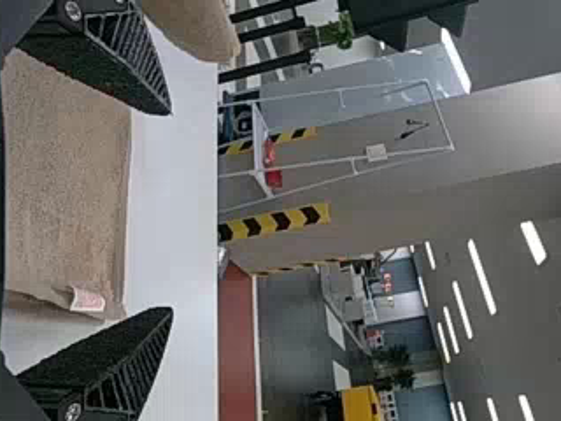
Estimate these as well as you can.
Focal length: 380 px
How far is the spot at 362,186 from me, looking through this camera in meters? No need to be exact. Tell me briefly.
Seen from the camera, the spot at 362,186 lies at a depth of 2.3 m.
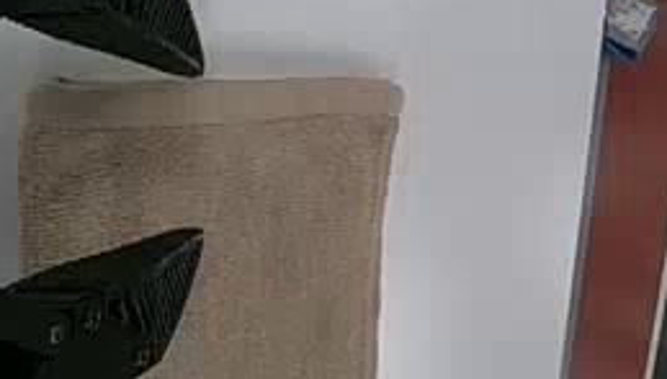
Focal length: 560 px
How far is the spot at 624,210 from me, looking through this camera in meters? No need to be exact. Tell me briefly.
Seen from the camera, the spot at 624,210 lies at a depth of 2.3 m.
